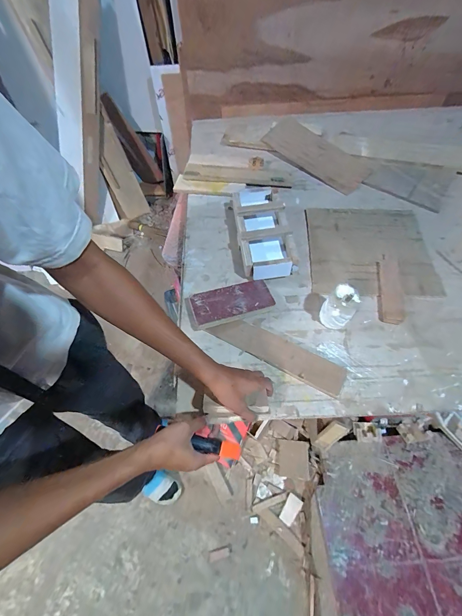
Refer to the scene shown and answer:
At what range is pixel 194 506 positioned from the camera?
40.16 inches

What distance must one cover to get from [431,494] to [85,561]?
1239 millimetres

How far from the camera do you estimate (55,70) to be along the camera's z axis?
48.82 inches

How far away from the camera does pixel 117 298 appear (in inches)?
14.84

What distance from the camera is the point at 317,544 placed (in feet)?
2.84

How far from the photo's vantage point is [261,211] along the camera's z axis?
710 mm

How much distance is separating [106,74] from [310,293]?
66.33 inches

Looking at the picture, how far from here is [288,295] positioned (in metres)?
0.67

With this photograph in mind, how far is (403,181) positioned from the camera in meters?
0.82

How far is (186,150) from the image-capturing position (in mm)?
1497

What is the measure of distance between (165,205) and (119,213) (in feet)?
1.02

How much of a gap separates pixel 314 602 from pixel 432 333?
91.1 centimetres

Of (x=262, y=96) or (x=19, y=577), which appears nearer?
(x=19, y=577)

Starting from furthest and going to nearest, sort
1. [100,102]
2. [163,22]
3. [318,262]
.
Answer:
[100,102]
[163,22]
[318,262]

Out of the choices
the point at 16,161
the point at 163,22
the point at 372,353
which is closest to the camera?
the point at 16,161

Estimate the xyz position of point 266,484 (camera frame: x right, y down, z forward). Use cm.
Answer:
(14.2, 69.5, 103.8)

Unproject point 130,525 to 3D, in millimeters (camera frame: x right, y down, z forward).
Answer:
(-379, 817, 988)

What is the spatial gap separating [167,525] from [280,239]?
3.652 feet

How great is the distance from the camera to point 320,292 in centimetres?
65.8

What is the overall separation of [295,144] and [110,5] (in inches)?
44.99

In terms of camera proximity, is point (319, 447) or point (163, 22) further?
point (163, 22)

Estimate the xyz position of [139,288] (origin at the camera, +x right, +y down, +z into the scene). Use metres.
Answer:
(-0.135, -0.029, 0.389)

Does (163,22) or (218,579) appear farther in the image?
(163,22)
